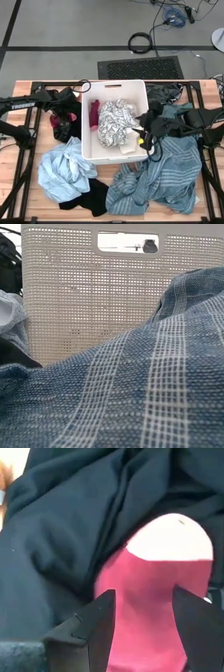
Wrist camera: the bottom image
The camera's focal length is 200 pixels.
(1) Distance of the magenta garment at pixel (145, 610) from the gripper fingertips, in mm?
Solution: 15 mm
